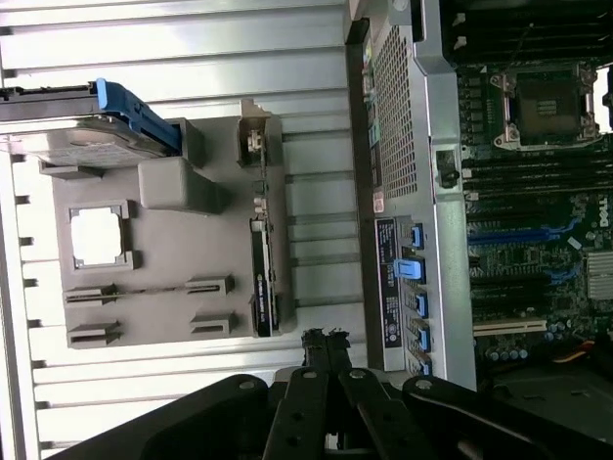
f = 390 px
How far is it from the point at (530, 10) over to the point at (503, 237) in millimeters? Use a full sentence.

Taking depth into account, the point at (530, 10) and the point at (503, 237) are 209 millimeters apart.

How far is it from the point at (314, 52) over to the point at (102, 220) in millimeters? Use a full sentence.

Taking depth into account, the point at (314, 52) and the point at (102, 220) are 252 millimeters apart.

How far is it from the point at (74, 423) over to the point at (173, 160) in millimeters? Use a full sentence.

Taking depth into account, the point at (74, 423) and the point at (173, 160) are 315 millimeters apart.

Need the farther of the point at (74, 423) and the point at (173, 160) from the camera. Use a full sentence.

In this photo, of the point at (74, 423) and the point at (173, 160), the more distant one is the point at (74, 423).

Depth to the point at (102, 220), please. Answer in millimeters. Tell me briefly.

The point at (102, 220) sits 345 millimeters from the camera.

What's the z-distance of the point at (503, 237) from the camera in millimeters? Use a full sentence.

The camera is separated from the point at (503, 237) by 353 millimeters.

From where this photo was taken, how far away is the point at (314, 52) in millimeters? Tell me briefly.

The depth of the point at (314, 52) is 367 millimeters.

